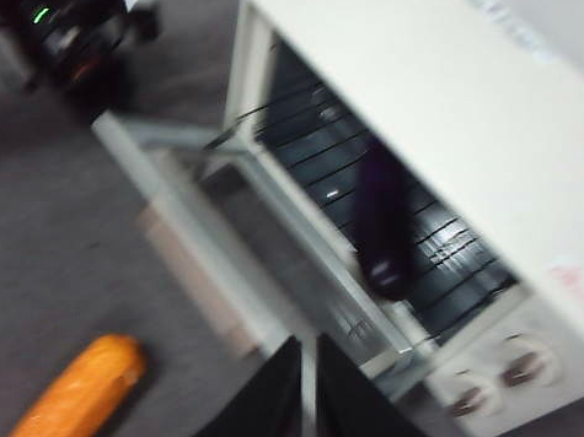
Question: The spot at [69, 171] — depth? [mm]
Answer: 537 mm, roughly.

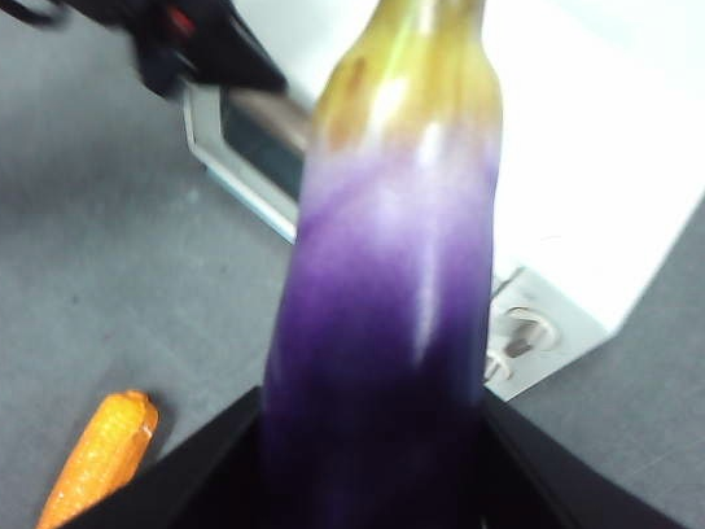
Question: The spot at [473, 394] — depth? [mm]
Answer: 94 mm, roughly.

